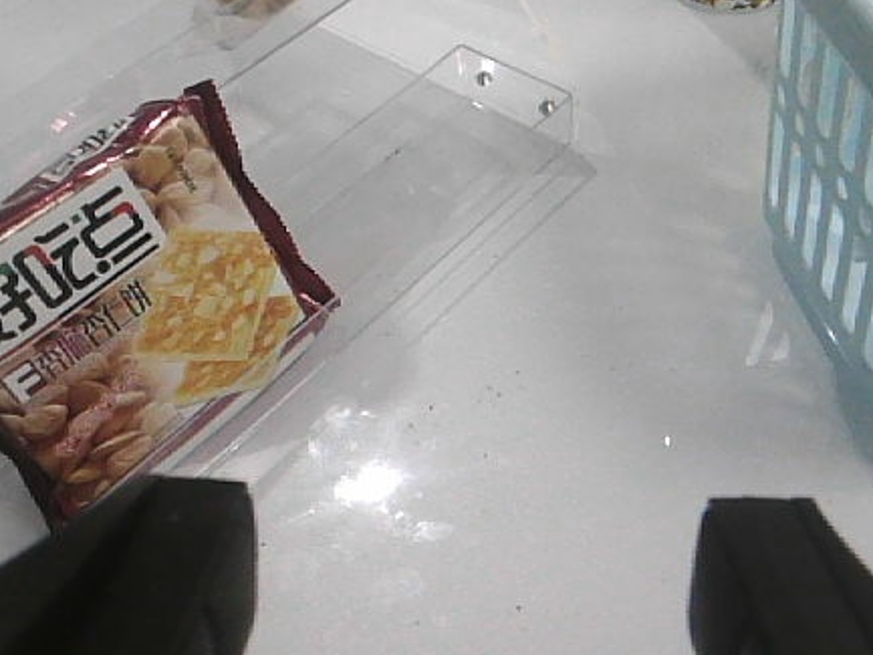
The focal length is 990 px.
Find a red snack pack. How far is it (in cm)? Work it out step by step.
Position in the image: (136, 291)
Edge pixels: (26, 185), (195, 436)
Size in the image = √((195 - 26)² + (436 - 185)²) = 303 px
Real size ≈ 11.7 cm
Distance from the camera = focal length × real size / size in the image = 990 × 11.7 / 303 = 38.2 cm
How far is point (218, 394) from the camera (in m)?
0.41
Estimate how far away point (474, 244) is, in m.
0.49
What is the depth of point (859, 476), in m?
0.40
